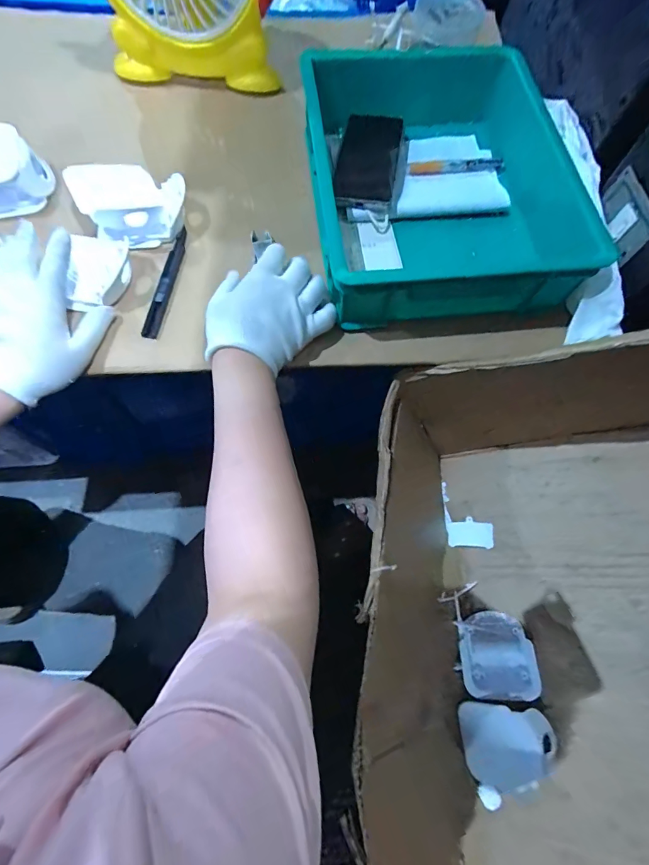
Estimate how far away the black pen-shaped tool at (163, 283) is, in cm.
44.0
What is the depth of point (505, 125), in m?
0.399
